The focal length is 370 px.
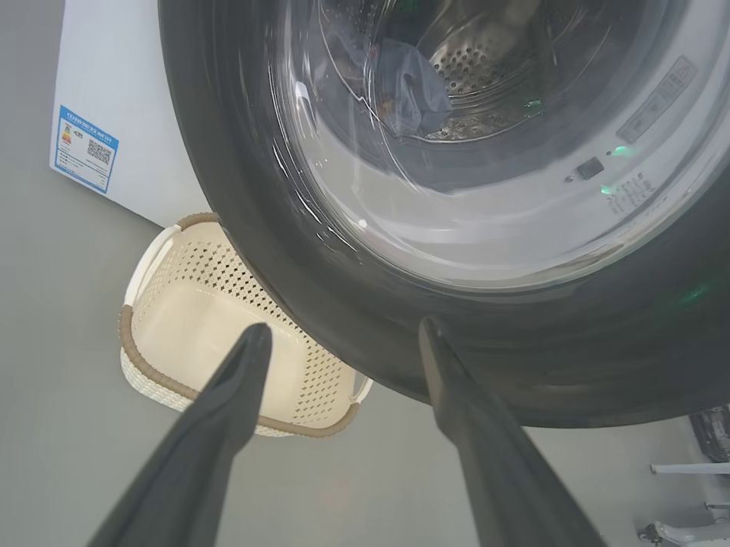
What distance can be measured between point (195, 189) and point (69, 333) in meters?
0.216

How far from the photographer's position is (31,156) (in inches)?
17.95

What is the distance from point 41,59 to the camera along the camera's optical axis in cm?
50.4

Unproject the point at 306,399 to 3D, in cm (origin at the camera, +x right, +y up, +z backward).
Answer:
(-8.1, -17.8, -52.4)

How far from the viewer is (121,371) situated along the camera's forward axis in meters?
0.421

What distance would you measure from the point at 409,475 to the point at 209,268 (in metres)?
0.452

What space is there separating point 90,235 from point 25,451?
25.7 centimetres

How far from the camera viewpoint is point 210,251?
488mm

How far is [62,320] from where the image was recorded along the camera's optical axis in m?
0.405

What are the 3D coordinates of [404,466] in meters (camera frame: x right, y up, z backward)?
(0.064, -0.315, -0.609)

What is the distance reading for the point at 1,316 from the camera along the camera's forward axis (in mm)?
370

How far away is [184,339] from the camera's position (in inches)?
19.43

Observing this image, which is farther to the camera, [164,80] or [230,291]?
[230,291]

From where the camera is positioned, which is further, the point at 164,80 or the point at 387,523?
the point at 387,523

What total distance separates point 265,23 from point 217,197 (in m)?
0.147

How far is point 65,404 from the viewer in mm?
374

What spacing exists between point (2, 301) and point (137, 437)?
20.5cm

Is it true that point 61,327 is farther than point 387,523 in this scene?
No

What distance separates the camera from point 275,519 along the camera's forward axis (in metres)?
0.449

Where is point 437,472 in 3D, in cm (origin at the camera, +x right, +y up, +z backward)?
(12.6, -34.4, -64.8)

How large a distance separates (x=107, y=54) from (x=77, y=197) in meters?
0.230

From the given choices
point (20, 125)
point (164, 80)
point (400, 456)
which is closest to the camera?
point (164, 80)

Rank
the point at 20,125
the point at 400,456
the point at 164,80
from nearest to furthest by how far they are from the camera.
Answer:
the point at 164,80, the point at 20,125, the point at 400,456
